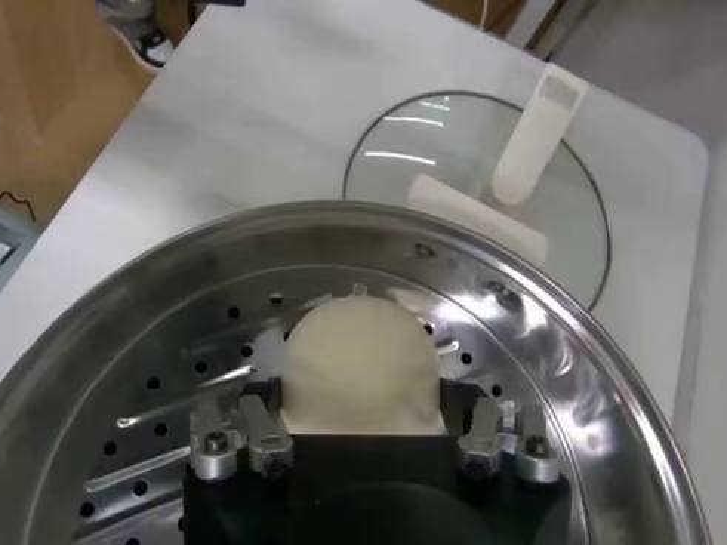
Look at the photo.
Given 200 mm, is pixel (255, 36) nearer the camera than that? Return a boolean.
false
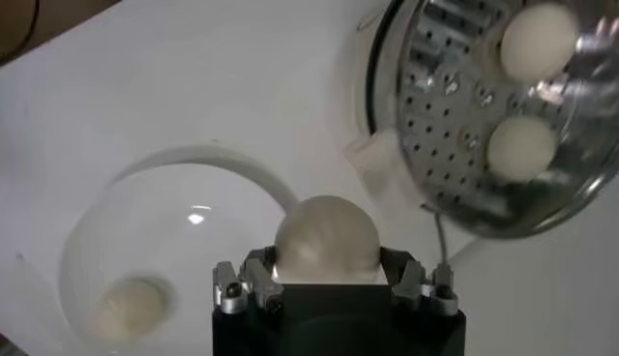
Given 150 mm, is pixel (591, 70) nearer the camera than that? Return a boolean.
false
